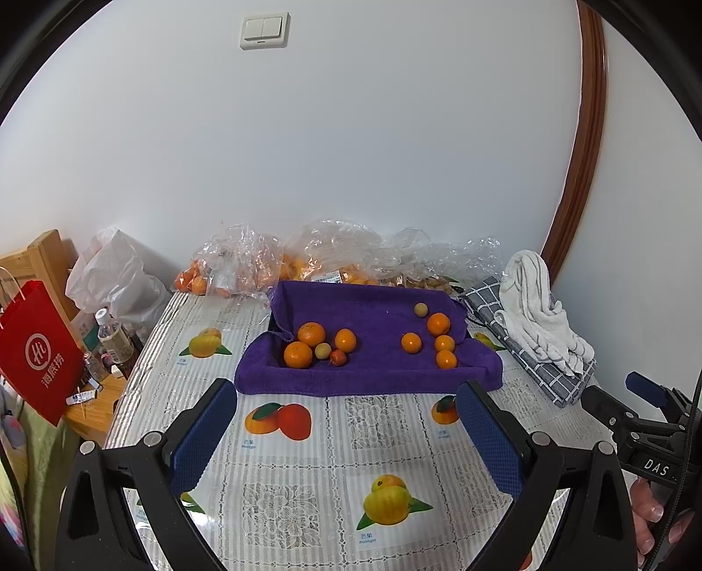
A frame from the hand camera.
I'm wondering how far the label at pixel (332, 277) is from the counter at pixel (307, 492). (Unit: metres) A rough figure will do.
0.39
what is distance of the counter at pixel (307, 492) to the camera
(Unit: metres) A rough figure will do.
0.24
If you measured from the camera, how much farther would the label at pixel (332, 277) be than the spot at (198, 355)? (Unit: metres) A rough figure will do.
0.16
From the camera, how far is the spot at (254, 139)? (Unit: metres) A rough figure will do.
0.43
Estimate depth: the spot at (377, 407). (Unit: metres) A rough figure will do.
0.34
What's the 3D distance the spot at (377, 407) to the spot at (276, 493)? (Unit: metres) A rough figure will do.
0.17
